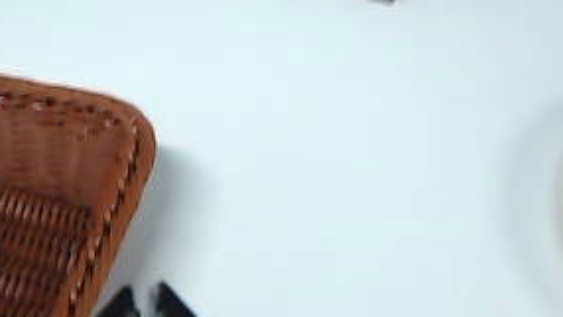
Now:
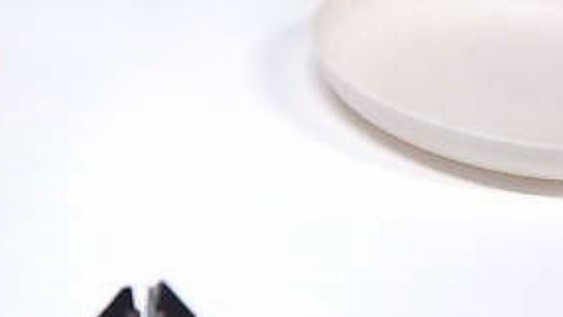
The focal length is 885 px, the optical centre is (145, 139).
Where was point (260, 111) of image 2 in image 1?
[500, 255]
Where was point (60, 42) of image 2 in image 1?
[299, 120]
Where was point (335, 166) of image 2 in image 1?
out of view
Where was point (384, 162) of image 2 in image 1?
out of view
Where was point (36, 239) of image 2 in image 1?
out of view
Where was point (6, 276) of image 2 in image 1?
out of view
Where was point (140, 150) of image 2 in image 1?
[378, 305]
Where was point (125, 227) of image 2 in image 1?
out of view
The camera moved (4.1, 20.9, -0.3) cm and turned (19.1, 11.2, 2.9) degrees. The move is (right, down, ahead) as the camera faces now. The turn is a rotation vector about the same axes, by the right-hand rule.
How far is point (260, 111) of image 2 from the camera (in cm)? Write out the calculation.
Same point in image 1: (500, 255)
Lens distortion: small
With the camera's turn undone = (500, 255) rotated by (-19.1, -11.2, -2.9) degrees = (348, 549)
Shift in y = 549 - 111 = 438 px
Pixels from centre = 549 - 139 = 410 px
Depth = (focal length * move down - pixels from centre * move ahead) / shift = (885 * 20.9 - 410 * (-0.3)) / 438 = (18496.5 - (-123)) / 438 = 18619.5 / 438 = 42.5 cm
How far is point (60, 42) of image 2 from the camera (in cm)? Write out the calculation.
Same point in image 1: (299, 120)
Lens distortion: small
With the camera's turn undone = (299, 120) rotated by (-19.1, -11.2, -2.9) degrees = (133, 419)
Shift in y = 419 - 42 = 377 px
Pixels from centre = 419 - 139 = 280 px
Depth = (focal length * move down - pixels from centre * move ahead) / shift = (885 * 20.9 - 280 * (-0.3)) / 377 = (18496.5 - (-84)) / 377 = 18580.5 / 377 = 49.3 cm
